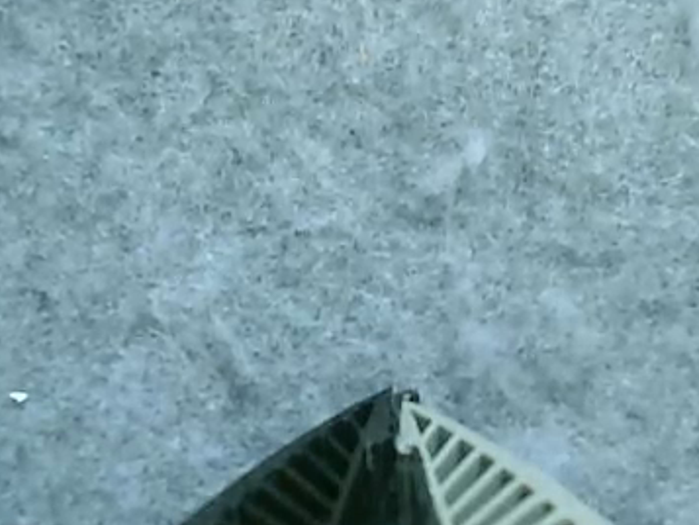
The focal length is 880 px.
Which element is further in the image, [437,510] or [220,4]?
[220,4]

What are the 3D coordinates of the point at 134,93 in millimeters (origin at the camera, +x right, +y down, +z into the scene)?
(-36, -29, 156)

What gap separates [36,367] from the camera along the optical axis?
0.149m

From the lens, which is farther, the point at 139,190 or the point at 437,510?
the point at 139,190

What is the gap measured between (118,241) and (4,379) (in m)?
0.028

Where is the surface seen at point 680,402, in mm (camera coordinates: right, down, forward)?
(51, 22, 132)

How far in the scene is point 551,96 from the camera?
0.145m

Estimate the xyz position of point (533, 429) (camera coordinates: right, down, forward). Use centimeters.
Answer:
(2.9, 2.6, 13.5)

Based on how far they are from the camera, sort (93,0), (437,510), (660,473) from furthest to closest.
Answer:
1. (93,0)
2. (660,473)
3. (437,510)

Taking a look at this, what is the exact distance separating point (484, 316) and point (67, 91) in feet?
0.264

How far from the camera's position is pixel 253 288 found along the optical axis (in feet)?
0.480

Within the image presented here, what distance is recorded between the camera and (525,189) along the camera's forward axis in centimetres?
14.2

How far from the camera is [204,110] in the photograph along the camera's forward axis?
0.503 ft

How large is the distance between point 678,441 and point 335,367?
55 millimetres

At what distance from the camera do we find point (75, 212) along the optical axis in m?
0.154

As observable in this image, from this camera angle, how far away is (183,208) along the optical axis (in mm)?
151

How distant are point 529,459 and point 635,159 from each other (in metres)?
0.051

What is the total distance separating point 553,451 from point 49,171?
0.312 feet

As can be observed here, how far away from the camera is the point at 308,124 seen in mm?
150

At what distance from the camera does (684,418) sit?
13.2 cm

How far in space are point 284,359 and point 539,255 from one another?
4.4 cm

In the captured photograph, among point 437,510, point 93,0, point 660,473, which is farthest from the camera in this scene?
point 93,0

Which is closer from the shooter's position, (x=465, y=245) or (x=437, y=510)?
(x=437, y=510)
